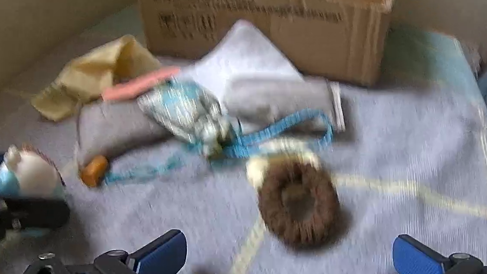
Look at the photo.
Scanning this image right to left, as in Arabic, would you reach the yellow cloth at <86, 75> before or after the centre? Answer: after
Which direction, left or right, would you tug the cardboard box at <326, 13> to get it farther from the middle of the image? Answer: right
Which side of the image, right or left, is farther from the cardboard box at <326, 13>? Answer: left
